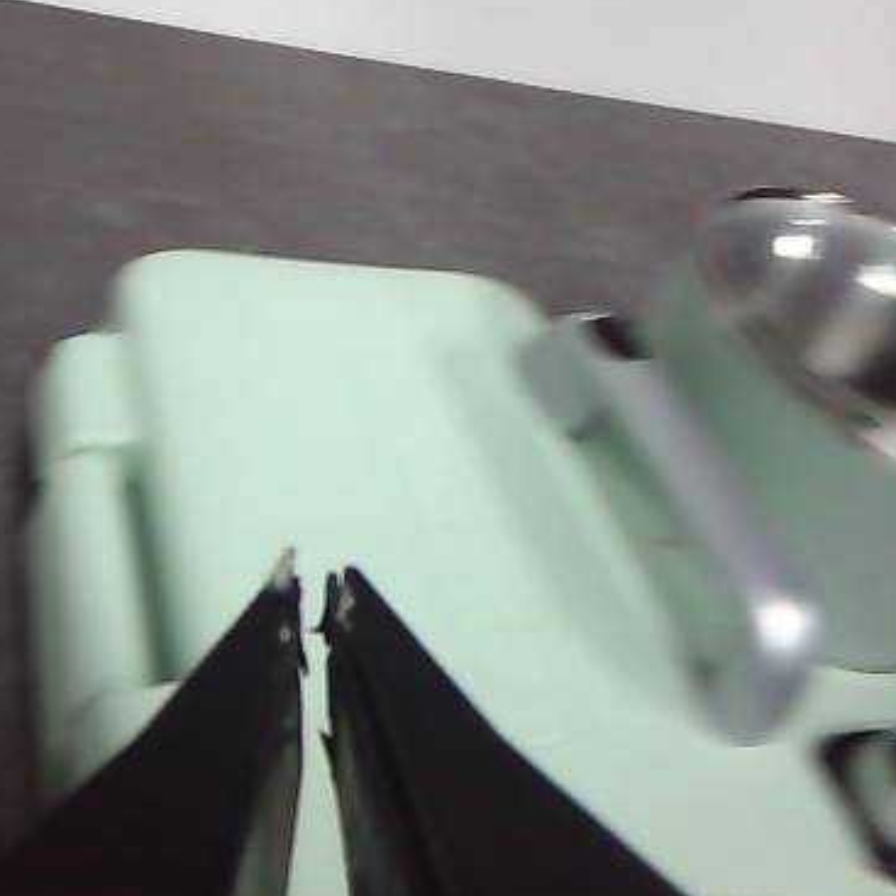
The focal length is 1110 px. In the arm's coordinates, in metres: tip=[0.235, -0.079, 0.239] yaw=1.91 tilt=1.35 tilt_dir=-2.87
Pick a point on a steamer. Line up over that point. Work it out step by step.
Steamer: at (885, 462)
Going straight down, the gripper lands: below the picture
Error right in the picture ≈ 0.192 m
Error up in the picture ≈ 0.165 m
Picture right, in the arm's axes = (cos(yaw), sin(yaw)) = (cos(1.91), sin(1.91)) = (-0.333, 0.943)
Picture up, in the arm's axes = (-sin(yaw), cos(yaw)) = (-0.943, -0.333)
Move = error right × picture right + error up × picture up = 0.192 × (-0.333, 0.943) + 0.165 × (-0.943, -0.333) = (-0.220, 0.126) m
New position = tip + move = (0.235, -0.079) + (-0.220, 0.126) = (0.015, 0.047) m
Length of the move = √((-0.220)² + 0.126²) = 0.254 m
Lined up already (within 0.02 m)? 0.254 ≥ 0.02, so no
